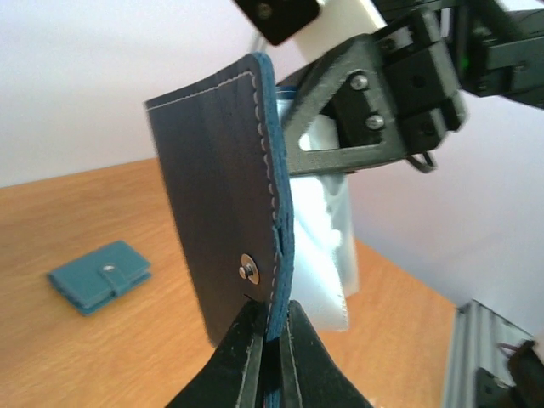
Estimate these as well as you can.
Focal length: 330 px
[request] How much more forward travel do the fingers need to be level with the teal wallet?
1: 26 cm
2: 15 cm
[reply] 1
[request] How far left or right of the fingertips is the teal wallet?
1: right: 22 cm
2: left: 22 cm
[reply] 2
